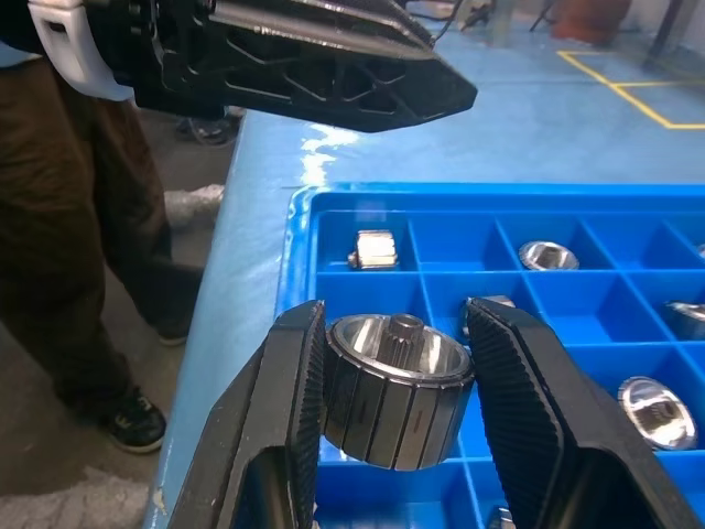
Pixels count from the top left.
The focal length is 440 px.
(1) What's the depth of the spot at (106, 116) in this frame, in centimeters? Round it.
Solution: The spot at (106, 116) sits about 70 centimeters away.
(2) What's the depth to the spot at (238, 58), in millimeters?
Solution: The spot at (238, 58) sits about 107 millimeters away.
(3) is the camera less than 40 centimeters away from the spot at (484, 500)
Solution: yes
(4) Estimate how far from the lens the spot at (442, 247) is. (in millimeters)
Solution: Close to 272 millimeters.
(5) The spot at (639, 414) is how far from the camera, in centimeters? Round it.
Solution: Looks like 19 centimeters.
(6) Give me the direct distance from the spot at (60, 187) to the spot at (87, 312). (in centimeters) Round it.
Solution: 25 centimeters or so.
